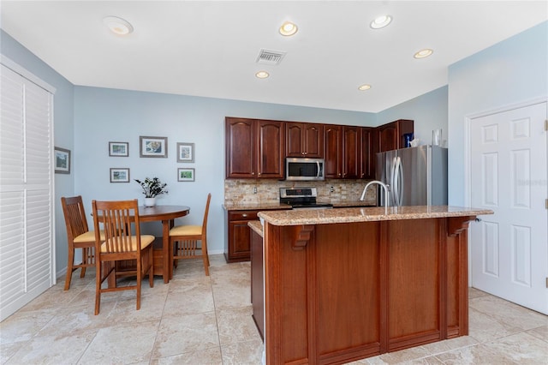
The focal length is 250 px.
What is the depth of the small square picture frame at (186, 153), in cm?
408.2
